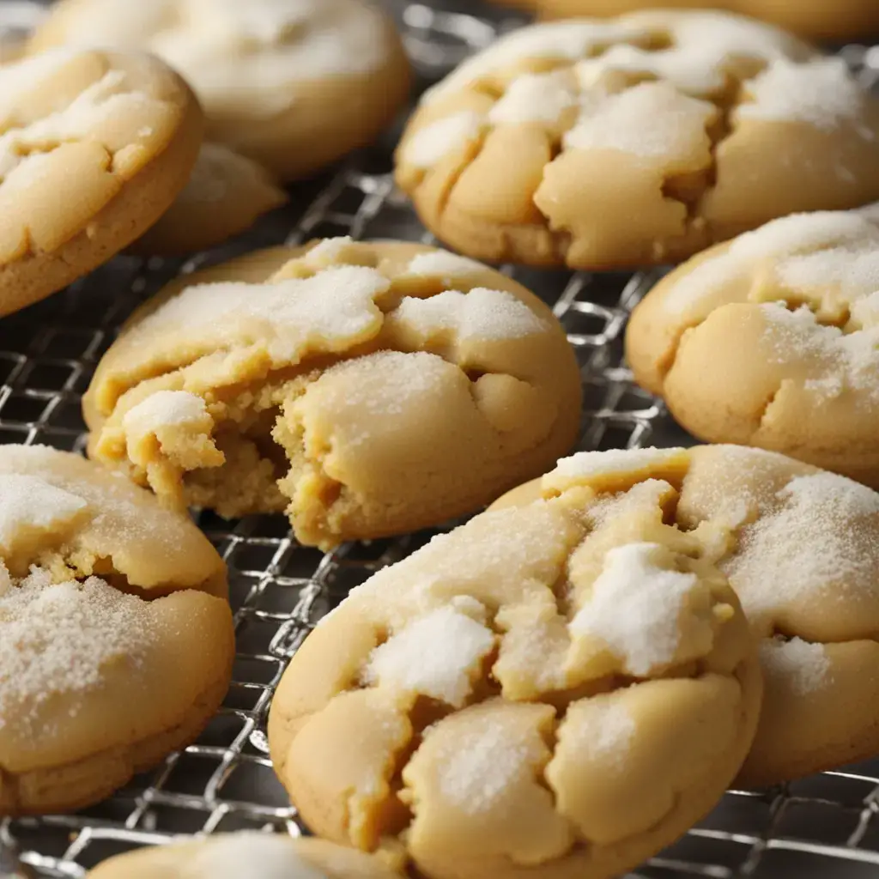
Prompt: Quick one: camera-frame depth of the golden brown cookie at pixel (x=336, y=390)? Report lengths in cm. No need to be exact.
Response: approximately 29 cm

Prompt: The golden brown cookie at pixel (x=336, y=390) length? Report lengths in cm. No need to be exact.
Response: approximately 7 cm

